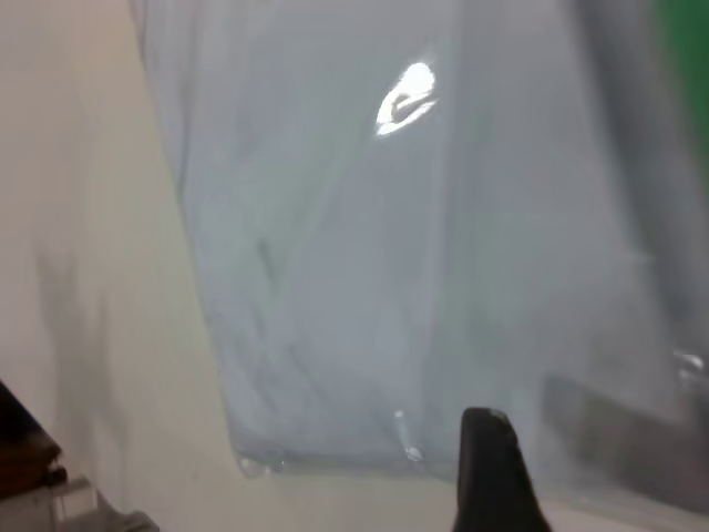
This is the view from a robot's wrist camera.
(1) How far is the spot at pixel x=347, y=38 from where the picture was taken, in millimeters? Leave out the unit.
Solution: 205
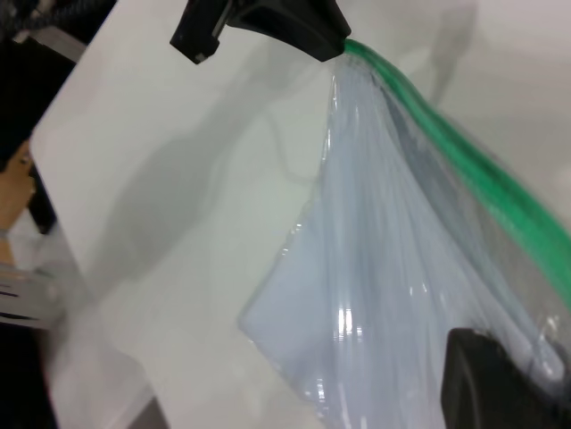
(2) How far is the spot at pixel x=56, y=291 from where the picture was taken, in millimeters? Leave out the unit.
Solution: 1227
